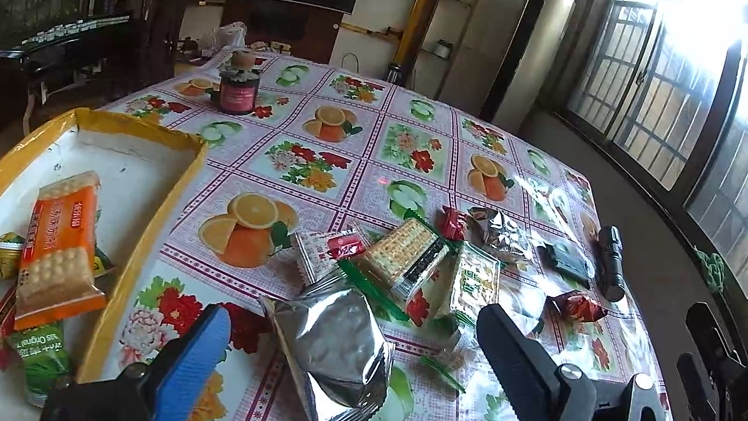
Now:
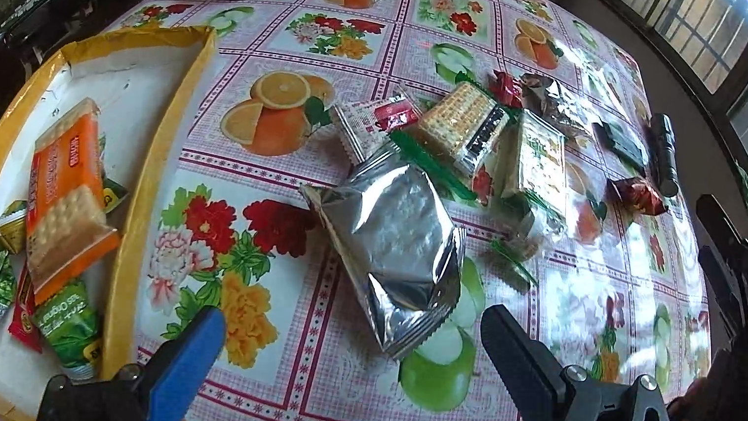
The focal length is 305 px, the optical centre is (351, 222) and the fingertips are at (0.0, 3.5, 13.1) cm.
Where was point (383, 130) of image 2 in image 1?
[333, 258]
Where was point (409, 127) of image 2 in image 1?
[355, 257]
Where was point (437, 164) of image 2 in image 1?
[376, 290]
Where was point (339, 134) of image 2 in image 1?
[296, 258]
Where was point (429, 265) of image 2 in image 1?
[360, 370]
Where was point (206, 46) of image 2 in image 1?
[197, 157]
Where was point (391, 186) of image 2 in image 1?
[333, 305]
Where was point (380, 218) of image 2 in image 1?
[321, 329]
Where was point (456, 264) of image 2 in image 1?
[384, 371]
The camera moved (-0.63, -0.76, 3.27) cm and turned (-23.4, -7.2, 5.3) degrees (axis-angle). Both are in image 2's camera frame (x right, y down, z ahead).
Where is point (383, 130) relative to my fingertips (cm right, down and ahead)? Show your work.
Match in image 1: (333, 258)
Lens distortion: small
Without the rotation = (333, 258) rotated by (23.4, 7.2, -5.3) degrees = (369, 130)
Parallax in x = 369 − 383 = -14 px
Pixels from centre = 369 − 351 = 18 px
Depth = (focal length × move right − pixels from centre × move ahead) ÷ parallax = (305 × (-0.63) − 18 × 3.27) ÷ (-14) = (-192.15 − 58.86) ÷ (-14) = -251.01 ÷ (-14) = 17.9 cm
Right of the camera ≈ 1.9 cm
Down from the camera ≈ -5.6 cm
Offset = (right, down, depth) − fingertips = (1.9, -5.6, 17.9) − (0.0, 3.5, 13.1) = (1.9, -9.1, 4.8) cm
Between the fingers? no
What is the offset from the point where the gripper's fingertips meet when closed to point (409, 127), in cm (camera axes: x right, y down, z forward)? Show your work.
Match in image 1: (355, 257)
Lens distortion: too large to triangulate
Depth ≈ 17.4 cm
Right of the camera ≈ 3.4 cm
Down from the camera ≈ -5.7 cm
Offset = (right, down, depth) − fingertips = (3.4, -5.7, 17.4) − (0.0, 3.5, 13.1) = (3.4, -9.2, 4.3) cm
Between the fingers? no
